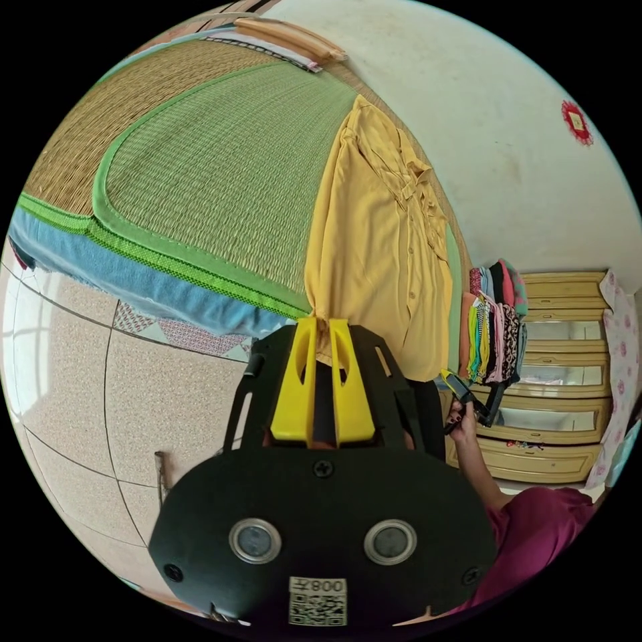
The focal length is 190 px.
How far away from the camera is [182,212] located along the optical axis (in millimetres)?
155

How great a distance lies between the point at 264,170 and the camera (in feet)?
0.729

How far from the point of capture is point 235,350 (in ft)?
3.015

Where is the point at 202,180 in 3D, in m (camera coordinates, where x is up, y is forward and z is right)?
(0.183, 0.165, -0.152)

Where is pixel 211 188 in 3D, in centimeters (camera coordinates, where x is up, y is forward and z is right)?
(17.3, 17.5, -14.0)

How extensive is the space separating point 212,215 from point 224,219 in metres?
0.016

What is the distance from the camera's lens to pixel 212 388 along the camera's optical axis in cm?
83.8

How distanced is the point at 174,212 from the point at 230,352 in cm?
85.8

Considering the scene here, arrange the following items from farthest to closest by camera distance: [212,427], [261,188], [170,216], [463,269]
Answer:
1. [463,269]
2. [212,427]
3. [261,188]
4. [170,216]

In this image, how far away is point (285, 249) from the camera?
24.9cm

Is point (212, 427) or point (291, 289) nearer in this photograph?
point (291, 289)

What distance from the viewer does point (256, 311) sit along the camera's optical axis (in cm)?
24.6

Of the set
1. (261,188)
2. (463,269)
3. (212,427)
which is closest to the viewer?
(261,188)

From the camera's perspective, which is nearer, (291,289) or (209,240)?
(209,240)

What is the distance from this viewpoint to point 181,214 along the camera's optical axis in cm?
15.5

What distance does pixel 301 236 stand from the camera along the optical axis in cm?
26.9

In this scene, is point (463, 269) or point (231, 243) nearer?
point (231, 243)

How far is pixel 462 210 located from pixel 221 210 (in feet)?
6.403

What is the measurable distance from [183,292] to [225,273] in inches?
2.40

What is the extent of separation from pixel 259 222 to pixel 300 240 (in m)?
0.068

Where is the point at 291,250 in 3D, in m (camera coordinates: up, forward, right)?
(0.108, 0.255, -0.044)

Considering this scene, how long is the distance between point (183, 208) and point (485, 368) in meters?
1.483

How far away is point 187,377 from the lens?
2.475ft
